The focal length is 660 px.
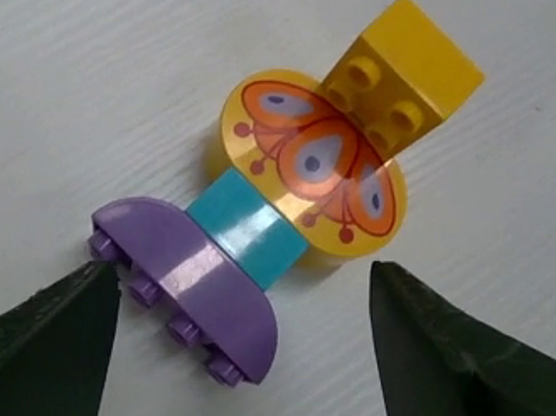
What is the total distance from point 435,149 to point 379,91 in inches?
2.83

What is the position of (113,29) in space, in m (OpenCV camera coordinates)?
(-0.054, -0.059, 0.215)

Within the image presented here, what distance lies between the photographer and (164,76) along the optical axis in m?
0.216

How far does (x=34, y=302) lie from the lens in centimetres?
11.5

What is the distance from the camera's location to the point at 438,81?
166mm

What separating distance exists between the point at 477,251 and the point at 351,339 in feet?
0.186

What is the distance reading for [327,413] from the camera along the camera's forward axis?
208 mm

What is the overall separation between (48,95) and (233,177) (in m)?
0.071

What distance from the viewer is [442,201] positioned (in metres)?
0.233

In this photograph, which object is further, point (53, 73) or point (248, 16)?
point (248, 16)

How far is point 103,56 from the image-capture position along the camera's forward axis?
0.212 m

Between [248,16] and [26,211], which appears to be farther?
[248,16]

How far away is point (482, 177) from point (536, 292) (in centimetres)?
4.5

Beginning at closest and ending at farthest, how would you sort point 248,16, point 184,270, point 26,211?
point 184,270, point 26,211, point 248,16

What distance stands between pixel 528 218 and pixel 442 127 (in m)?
0.046

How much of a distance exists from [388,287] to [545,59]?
0.554 feet

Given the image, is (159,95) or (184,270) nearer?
(184,270)

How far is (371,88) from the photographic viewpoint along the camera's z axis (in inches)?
6.66

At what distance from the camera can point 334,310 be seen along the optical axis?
21.5 centimetres

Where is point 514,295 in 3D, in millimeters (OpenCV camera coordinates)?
(83, 31, 233)

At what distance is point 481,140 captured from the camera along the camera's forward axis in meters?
0.242

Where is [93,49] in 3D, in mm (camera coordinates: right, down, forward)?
(-60, -51, 212)

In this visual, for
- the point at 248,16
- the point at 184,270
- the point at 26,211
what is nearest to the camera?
the point at 184,270
